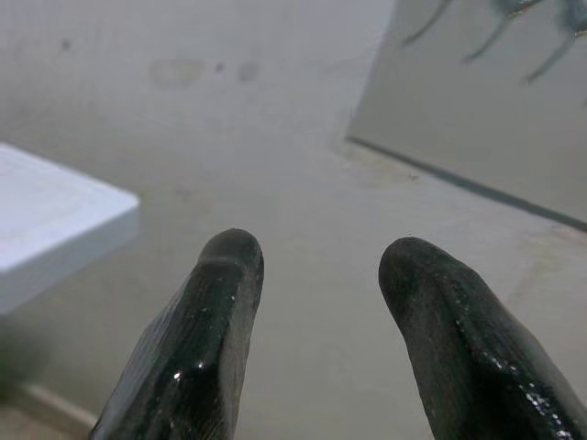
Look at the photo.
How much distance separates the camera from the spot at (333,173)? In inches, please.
approximately 18.3 in
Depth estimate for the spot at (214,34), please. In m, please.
approximately 0.457 m
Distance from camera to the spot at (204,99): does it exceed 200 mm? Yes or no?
yes
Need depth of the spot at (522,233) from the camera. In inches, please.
approximately 16.7 in
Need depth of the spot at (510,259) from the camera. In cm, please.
approximately 43.6 cm
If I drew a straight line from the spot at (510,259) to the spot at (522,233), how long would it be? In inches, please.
approximately 1.4 in
